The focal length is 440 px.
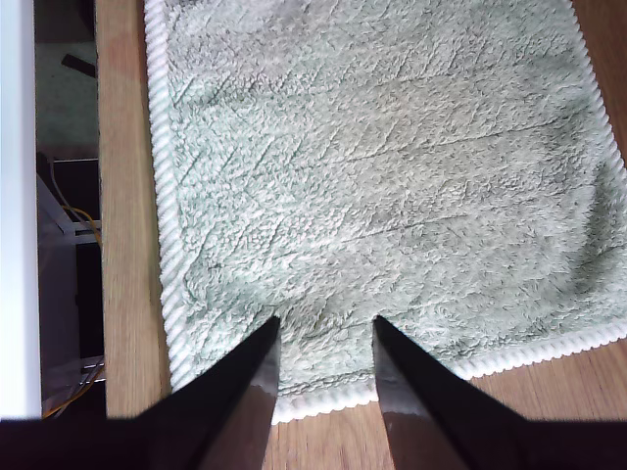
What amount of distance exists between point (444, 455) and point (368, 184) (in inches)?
6.61

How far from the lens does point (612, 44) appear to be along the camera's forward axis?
0.304 meters

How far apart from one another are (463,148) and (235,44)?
0.448 feet

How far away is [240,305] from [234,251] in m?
0.026

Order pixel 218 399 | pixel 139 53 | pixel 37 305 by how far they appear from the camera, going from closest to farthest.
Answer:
pixel 218 399, pixel 37 305, pixel 139 53

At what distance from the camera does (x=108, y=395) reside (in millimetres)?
187

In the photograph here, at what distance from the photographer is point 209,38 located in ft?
0.766

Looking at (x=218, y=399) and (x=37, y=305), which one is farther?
(x=37, y=305)

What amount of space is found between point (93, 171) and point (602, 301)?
2.584 ft

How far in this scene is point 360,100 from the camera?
0.795ft

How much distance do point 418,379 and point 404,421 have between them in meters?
0.014

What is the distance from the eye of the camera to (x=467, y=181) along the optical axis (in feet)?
0.805

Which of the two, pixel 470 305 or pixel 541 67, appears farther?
pixel 541 67

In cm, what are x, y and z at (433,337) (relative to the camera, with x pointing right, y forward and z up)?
(5.6, 22.0, -5.0)

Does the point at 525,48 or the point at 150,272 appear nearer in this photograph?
the point at 150,272

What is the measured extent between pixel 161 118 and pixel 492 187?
0.180 meters

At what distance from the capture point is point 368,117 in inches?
9.47

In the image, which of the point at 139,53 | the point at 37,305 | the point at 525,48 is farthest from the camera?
the point at 525,48

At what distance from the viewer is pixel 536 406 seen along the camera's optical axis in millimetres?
226

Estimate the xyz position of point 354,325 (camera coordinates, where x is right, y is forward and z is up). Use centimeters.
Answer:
(1.6, 21.3, -4.2)

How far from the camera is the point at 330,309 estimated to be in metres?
0.212

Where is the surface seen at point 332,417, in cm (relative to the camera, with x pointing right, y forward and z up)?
(0.6, 20.2, -8.2)

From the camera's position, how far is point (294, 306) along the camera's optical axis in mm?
209
